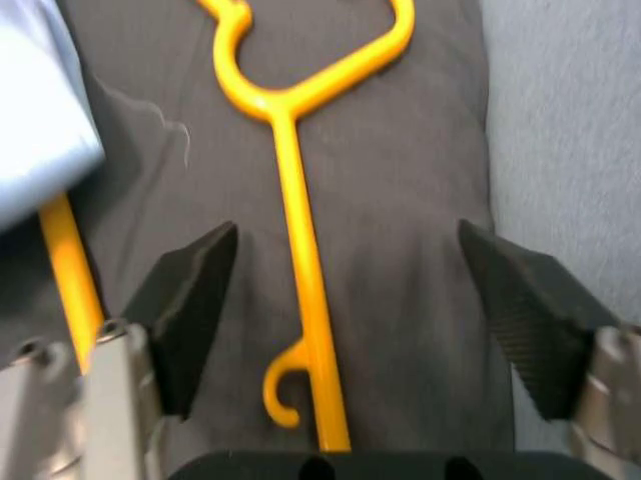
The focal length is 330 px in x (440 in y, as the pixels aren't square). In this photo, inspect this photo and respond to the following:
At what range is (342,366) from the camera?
0.527 feet

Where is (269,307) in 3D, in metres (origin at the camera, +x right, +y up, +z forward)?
(-0.024, -0.025, 0.162)

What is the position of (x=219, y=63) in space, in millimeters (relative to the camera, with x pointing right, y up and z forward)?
(-52, 71, 172)

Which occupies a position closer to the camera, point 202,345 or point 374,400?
point 202,345

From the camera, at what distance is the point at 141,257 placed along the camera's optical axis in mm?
160

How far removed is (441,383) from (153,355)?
12.8cm

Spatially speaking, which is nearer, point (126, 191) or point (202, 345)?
point (202, 345)

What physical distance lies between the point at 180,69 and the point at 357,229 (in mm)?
118

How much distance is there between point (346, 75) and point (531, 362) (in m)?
0.14

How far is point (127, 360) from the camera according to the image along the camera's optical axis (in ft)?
0.23

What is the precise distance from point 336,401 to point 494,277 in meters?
0.08

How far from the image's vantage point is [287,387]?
6.15 inches

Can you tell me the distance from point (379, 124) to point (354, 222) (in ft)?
0.15

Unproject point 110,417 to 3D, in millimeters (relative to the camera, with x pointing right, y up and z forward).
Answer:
(-40, -25, 62)

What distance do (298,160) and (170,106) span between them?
2.94 inches

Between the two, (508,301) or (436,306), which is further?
(436,306)

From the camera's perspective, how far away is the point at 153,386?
79 mm

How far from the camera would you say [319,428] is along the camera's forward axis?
0.15 meters

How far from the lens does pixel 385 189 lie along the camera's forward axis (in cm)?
17.1

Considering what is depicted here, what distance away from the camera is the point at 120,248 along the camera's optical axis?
6.33 inches

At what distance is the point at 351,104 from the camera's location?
18.1 cm
